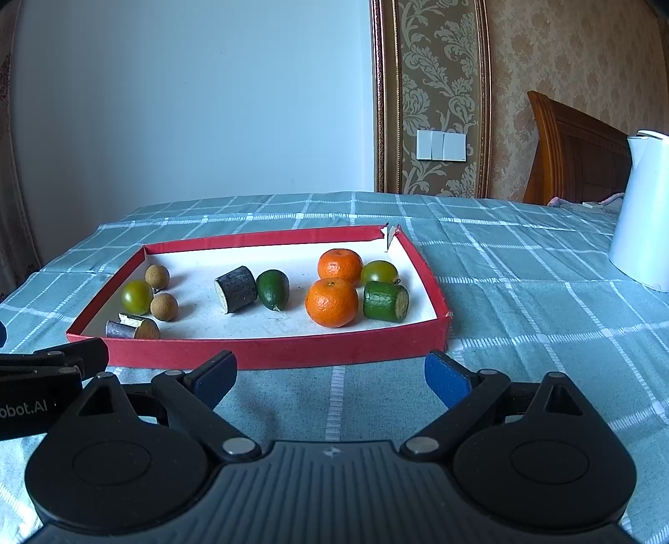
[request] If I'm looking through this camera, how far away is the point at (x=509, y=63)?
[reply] About 76.3 centimetres
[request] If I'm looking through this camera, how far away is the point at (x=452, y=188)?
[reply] About 88.5 centimetres
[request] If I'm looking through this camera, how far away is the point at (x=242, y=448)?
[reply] About 5.5 centimetres
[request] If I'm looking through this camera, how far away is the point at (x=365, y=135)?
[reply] About 82.1 centimetres
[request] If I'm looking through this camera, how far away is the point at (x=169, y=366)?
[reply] About 20.3 centimetres
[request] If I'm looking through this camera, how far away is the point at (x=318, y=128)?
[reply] About 80.6 centimetres
